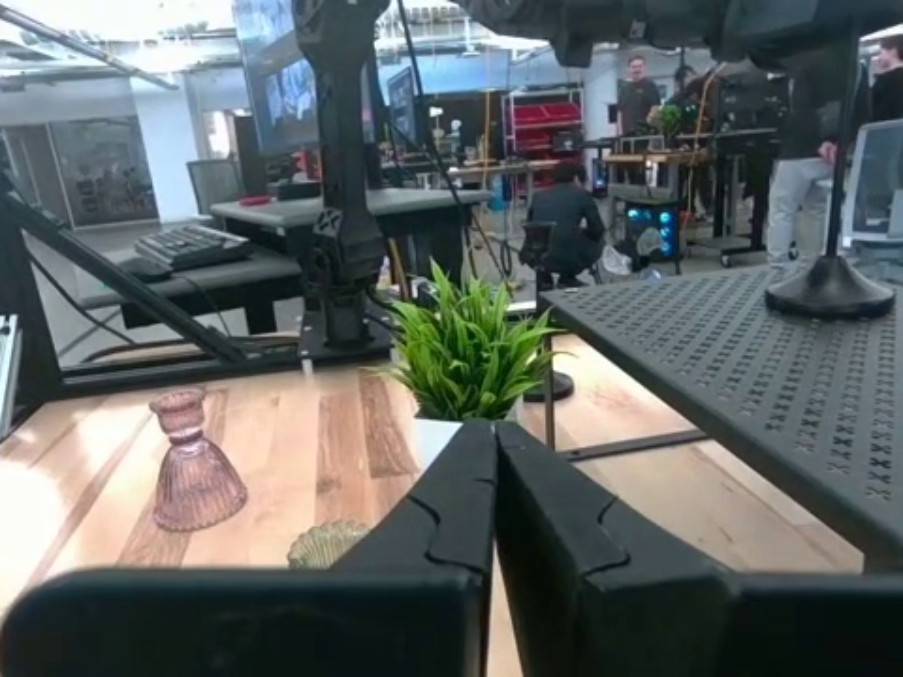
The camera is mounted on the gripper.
Q: What is the remaining forward travel for the fingers to reach the black holder located at (830, 292)? Give it in cm. Format: JSON
A: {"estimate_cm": 24.1}
Q: Is the black holder located at (830, 292) further left than the gripper is? Format: JSON
A: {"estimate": false}
